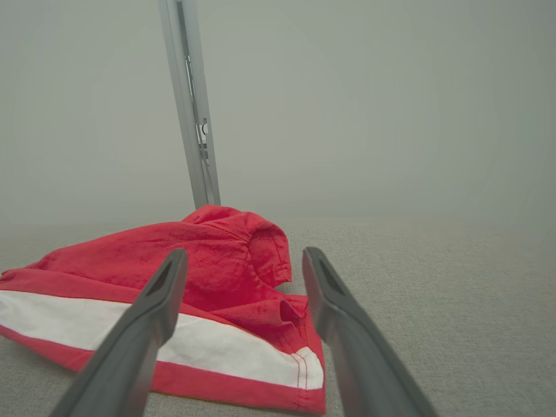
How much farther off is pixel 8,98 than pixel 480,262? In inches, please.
10.8

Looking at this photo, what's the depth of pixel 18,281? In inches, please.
8.2

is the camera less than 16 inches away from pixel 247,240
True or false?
True

